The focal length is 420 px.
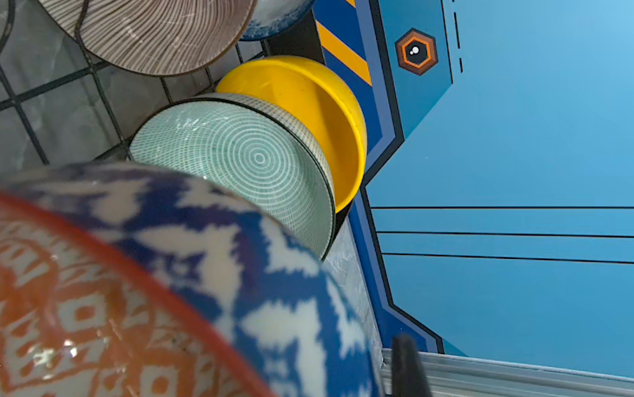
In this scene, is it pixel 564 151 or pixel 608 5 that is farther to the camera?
pixel 564 151

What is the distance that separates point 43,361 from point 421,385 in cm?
9.4

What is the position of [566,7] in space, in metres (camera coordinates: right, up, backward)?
(0.225, 0.159, -0.328)

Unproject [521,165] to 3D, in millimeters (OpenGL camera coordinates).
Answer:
(225, 32, -432)

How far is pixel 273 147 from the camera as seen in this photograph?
0.261 metres

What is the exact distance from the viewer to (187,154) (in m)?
0.249

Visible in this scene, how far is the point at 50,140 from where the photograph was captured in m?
0.218

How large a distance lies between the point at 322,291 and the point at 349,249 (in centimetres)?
45.7

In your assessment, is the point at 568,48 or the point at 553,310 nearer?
the point at 568,48

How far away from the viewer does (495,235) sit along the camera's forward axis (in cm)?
49.6

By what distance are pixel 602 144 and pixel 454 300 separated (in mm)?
285

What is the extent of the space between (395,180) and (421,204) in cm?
4.4

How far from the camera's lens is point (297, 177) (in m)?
0.256

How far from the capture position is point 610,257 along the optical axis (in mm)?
451

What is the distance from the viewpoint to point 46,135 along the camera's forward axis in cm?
21.6

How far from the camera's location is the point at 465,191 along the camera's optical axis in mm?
480

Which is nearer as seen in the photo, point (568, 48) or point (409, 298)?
point (568, 48)

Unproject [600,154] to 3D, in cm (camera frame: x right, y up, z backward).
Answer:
(29.0, 4.0, -38.9)

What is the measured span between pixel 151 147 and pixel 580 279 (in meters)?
0.486

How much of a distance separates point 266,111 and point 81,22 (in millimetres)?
90

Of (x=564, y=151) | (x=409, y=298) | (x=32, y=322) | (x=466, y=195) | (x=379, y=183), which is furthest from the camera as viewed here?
(x=409, y=298)

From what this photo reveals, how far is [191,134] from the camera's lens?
239 millimetres

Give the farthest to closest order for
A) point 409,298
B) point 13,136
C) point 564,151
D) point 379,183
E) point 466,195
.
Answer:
point 409,298 → point 379,183 → point 466,195 → point 564,151 → point 13,136
